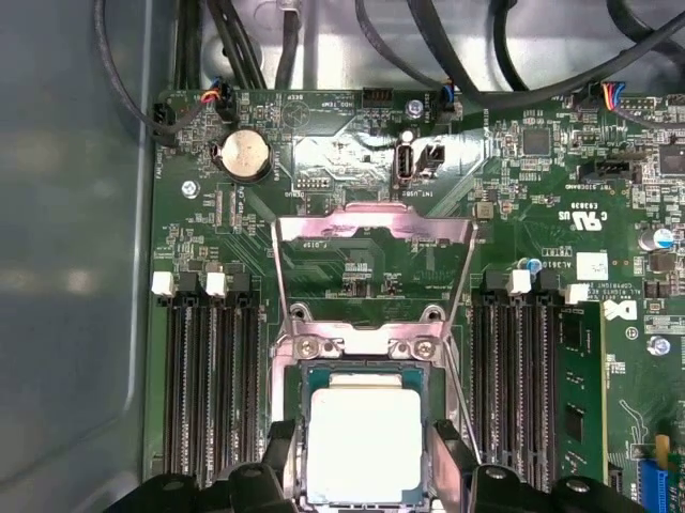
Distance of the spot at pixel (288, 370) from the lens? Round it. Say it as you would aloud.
seventeen centimetres

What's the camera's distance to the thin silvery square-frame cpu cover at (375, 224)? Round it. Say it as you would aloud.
eighteen centimetres

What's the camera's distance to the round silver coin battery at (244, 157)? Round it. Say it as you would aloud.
seventeen centimetres

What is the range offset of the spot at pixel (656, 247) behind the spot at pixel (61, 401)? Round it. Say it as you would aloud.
five centimetres

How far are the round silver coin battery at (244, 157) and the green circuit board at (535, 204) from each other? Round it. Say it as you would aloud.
twelve centimetres

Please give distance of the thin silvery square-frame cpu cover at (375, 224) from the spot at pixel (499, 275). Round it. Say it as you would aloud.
five centimetres

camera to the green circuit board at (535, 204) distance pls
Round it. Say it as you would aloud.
eighteen centimetres

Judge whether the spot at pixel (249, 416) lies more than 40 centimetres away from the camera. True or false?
false

